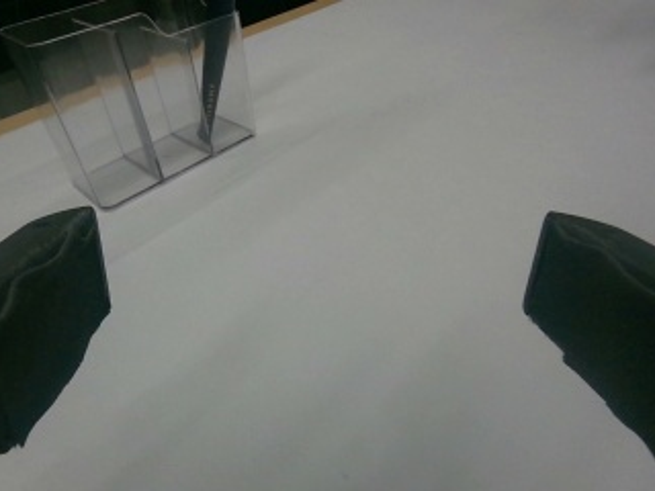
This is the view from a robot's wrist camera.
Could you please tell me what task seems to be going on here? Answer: The open gripper may be about to put something into the clear holder or take something out of it, though the exact task isn't certain from this photo.
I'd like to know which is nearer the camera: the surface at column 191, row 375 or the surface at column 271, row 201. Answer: surface at column 191, row 375
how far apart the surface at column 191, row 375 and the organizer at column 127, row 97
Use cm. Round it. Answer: 16
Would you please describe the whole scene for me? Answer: The photo looks down at a mostly bare white surface, with two dark gripper fingers held apart at the left and right edges. Towards the upper left stands a clear plastic holder with divided compartments, and a dark, slender item rests in one of them. A tan edge and a dark area are visible beyond the white surface.
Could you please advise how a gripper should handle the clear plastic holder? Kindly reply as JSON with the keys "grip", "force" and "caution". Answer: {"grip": "pinch one of the upright walls from above", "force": "gentle", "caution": "keep it upright so that its contents do not fall out, and avoid squeezing hard enough to crack the plastic"}
